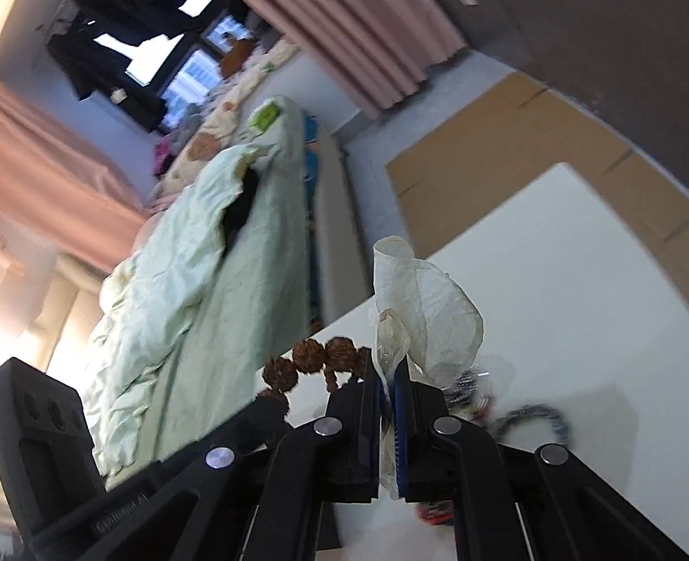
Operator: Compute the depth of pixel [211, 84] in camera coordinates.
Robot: I'd estimate 2285 mm.
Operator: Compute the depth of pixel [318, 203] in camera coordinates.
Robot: I'd estimate 1028 mm.
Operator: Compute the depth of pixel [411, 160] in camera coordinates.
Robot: I'd estimate 1283 mm.
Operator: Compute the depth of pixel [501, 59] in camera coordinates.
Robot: I'd estimate 1117 mm.
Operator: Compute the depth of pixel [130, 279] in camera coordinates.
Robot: I'd estimate 1411 mm.
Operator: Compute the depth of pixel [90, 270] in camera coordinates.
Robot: I'd estimate 2161 mm.
